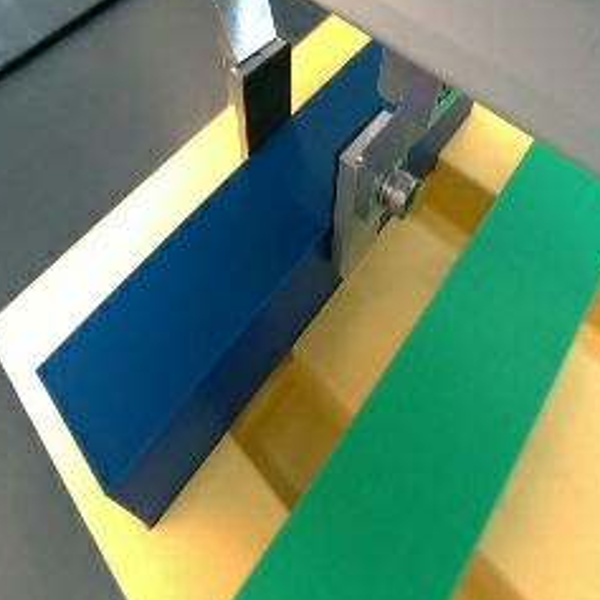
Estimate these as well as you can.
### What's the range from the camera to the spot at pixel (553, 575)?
11.8 cm.

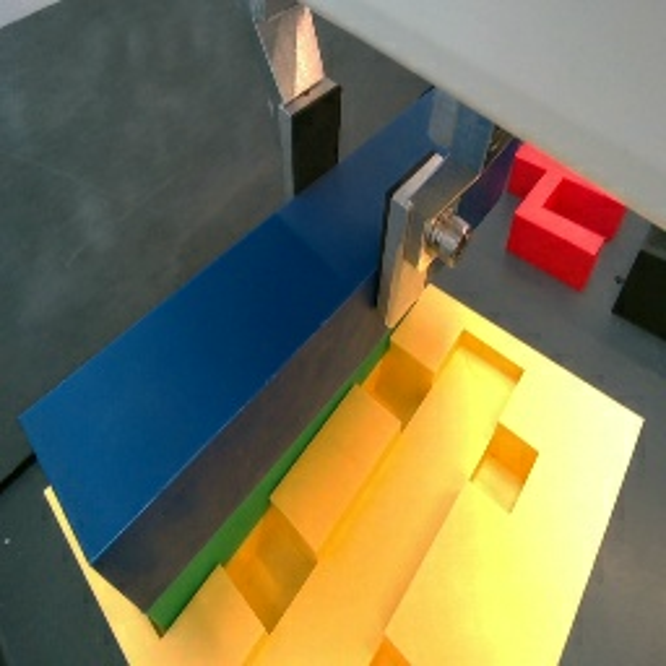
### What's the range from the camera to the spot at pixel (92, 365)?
10.3 cm.

